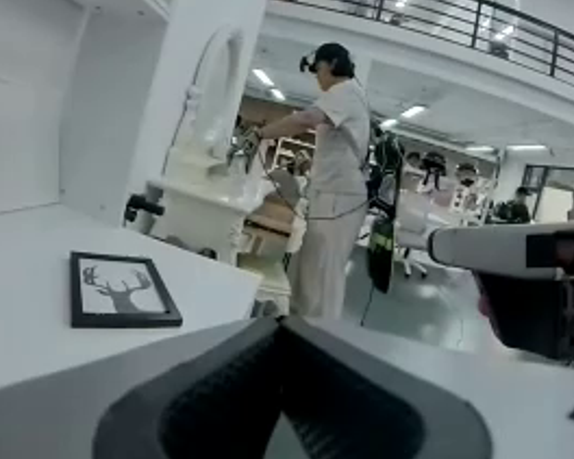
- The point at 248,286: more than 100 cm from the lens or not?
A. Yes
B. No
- B.
